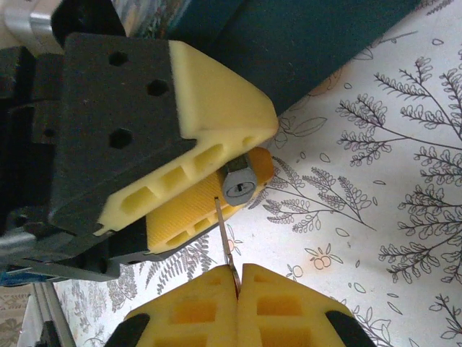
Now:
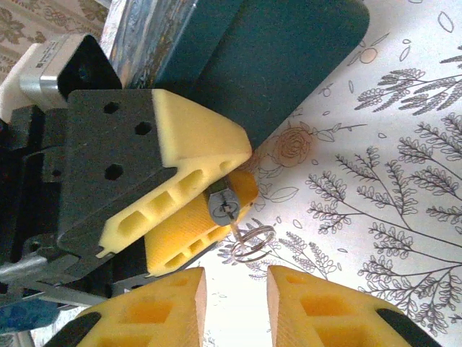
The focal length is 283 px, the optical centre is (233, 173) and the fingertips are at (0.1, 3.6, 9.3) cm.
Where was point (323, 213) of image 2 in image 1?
[357, 142]
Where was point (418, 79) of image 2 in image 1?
out of view
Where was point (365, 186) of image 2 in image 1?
[412, 105]
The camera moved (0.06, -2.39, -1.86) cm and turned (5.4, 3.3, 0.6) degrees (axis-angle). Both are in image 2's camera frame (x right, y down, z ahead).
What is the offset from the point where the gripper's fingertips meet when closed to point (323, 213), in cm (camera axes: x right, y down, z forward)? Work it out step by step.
In image 1: (357, 142)
Lens distortion: small
With the camera's turn undone = (357, 142) rotated by (-5.4, -3.3, -0.6) degrees = (337, 168)
Parallax in y = 168 - 213 = -45 px
Pixels from centre = 168 - 173 = -5 px
Depth = (focal length × move down - pixels from centre × move ahead) / parallax = (283 × (-2.39) - (-5) × (-1.86)) / (-45) = (-676.37 - 9.3) / (-45) = -685.67 / (-45) = 15.2 cm
Right of the camera = (x - centre x) × depth / focal length = (323 - 233) × 15.2 / 283 = 4.8 cm
Down from the camera = (y - centre y) × depth / focal length = (213 - 173) × 15.2 / 283 = 2.1 cm
Offset = (right, down, depth) - fingertips = (4.8, 2.1, 15.2) - (0.1, 3.6, 9.3) = (4.7, -1.5, 5.9) cm
If I closed now, would that point be between the fingertips? no
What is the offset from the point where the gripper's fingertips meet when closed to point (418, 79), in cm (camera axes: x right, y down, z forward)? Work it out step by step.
In image 1: out of view, so can't triangulate
Estimated depth ≈ 13.4 cm
Right of the camera = (x - centre x) × depth / focal length = (418 - 233) × 13.4 / 283 = 8.8 cm
Down from the camera = (y - centre y) × depth / focal length = (79 - 173) × 13.4 / 283 = -4.5 cm
Offset = (right, down, depth) - fingertips = (8.8, -4.5, 13.4) - (0.1, 3.6, 9.3) = (8.7, -8.1, 4.1) cm
If I closed now, would that point be between the fingertips? no
